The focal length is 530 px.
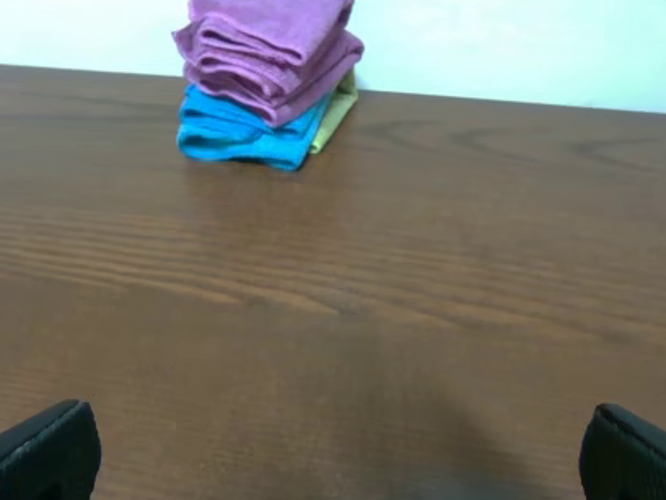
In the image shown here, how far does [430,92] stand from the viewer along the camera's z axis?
0.619m

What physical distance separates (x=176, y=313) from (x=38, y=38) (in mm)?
492

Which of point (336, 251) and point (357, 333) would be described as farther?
point (336, 251)

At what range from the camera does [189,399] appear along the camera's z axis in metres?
0.281

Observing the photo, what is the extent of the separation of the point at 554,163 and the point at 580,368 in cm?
24.0

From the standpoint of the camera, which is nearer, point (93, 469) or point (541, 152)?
point (93, 469)

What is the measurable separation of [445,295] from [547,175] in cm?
19.4

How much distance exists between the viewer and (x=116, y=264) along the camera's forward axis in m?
0.361

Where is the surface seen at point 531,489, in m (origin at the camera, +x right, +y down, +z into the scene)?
(0.093, 0.112, 0.246)

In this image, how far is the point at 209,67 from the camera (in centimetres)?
41.4

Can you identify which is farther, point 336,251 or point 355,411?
point 336,251

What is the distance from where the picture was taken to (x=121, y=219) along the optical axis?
40.1cm

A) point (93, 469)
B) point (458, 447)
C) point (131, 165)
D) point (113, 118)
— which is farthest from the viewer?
point (113, 118)

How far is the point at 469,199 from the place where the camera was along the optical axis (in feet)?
1.420

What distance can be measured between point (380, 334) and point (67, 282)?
0.679 feet

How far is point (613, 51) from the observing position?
1.855ft

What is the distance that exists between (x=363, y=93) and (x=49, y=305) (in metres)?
0.399

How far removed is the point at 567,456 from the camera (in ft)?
0.851

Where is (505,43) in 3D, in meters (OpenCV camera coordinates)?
(0.190, -0.228, 0.577)

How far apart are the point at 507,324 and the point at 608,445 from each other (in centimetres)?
24.7

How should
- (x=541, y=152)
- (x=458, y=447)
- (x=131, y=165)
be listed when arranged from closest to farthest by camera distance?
(x=458, y=447), (x=131, y=165), (x=541, y=152)

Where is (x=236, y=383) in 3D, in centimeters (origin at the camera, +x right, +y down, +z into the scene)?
(-5.2, 7.3, 28.9)

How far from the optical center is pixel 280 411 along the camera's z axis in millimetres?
277
